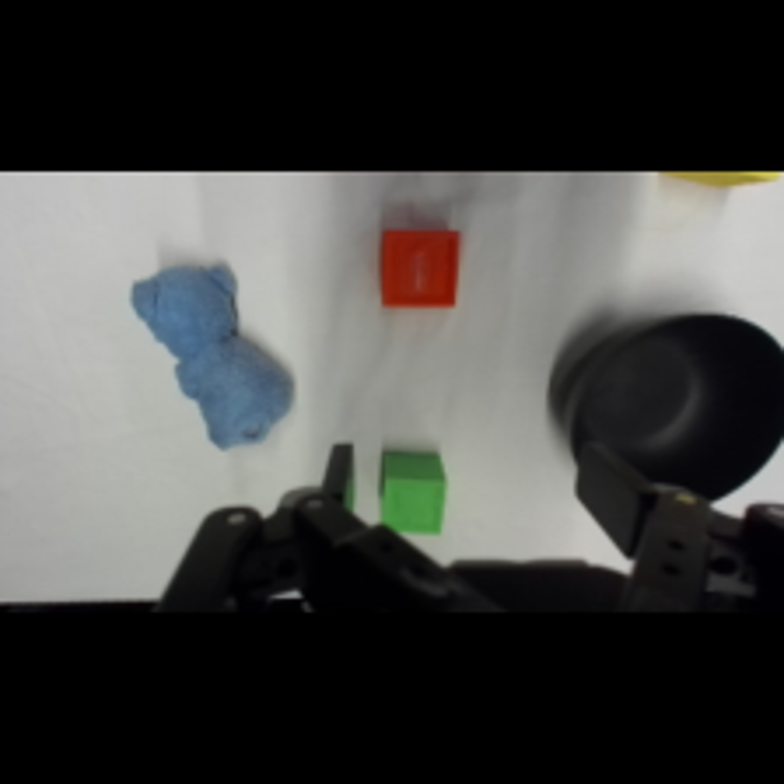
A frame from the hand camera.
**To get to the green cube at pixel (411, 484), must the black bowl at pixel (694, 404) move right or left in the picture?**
left

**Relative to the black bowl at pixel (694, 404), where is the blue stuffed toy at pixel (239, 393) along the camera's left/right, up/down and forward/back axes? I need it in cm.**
left 40.1 cm; up 0.9 cm; back 5.2 cm

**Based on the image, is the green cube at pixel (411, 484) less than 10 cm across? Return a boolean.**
true

